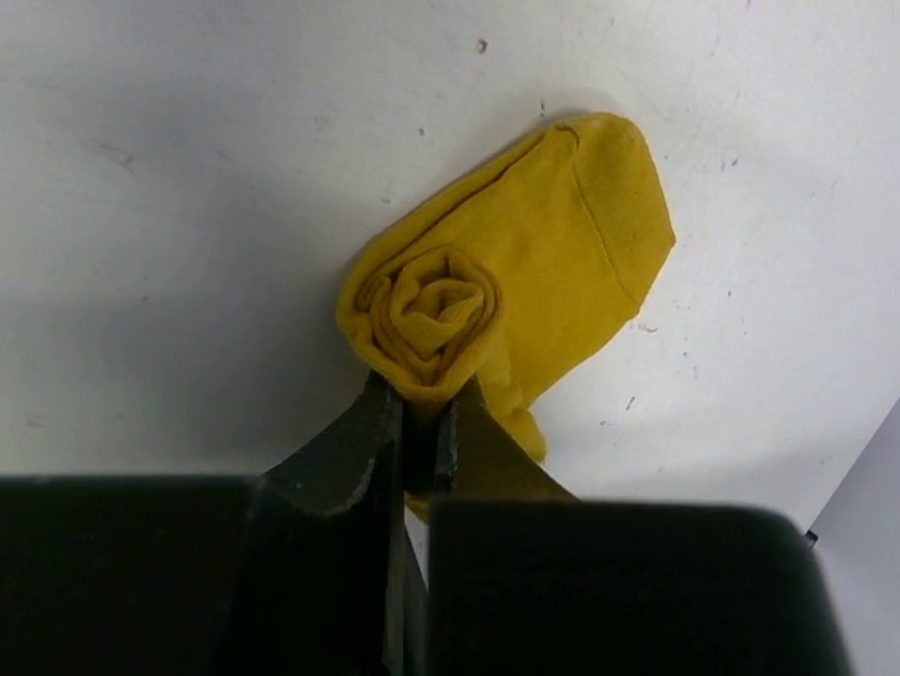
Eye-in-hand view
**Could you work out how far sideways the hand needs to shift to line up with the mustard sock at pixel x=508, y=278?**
0.8 in right.

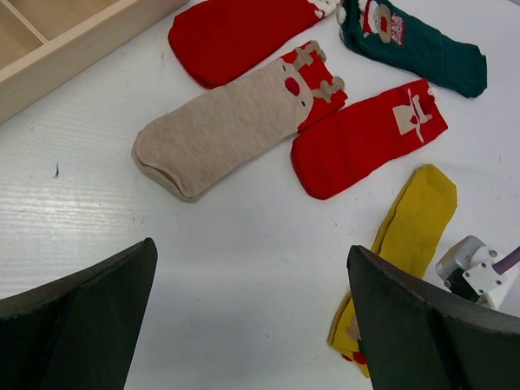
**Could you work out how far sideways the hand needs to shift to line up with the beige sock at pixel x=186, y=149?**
2.7 in left.

